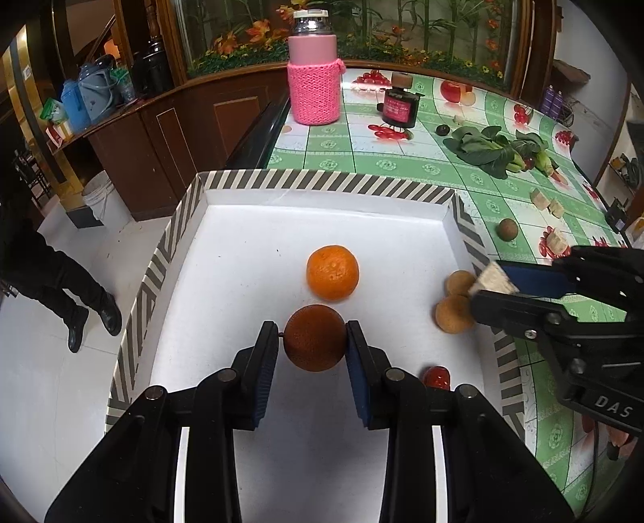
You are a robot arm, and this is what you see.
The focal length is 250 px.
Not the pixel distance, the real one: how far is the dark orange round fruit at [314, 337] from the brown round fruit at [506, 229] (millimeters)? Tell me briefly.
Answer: Looks like 218 mm.
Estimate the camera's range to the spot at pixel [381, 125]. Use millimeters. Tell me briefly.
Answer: Close to 338 mm.
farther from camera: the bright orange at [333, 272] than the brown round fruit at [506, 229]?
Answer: No
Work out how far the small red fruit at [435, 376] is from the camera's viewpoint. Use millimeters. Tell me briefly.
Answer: That's 118 mm.
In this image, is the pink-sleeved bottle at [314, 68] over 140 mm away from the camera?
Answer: Yes
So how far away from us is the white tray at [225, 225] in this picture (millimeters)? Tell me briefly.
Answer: That's 196 mm.
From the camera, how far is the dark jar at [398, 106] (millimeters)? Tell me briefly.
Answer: Maybe 307 mm.
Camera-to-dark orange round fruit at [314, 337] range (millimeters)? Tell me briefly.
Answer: 101 mm.
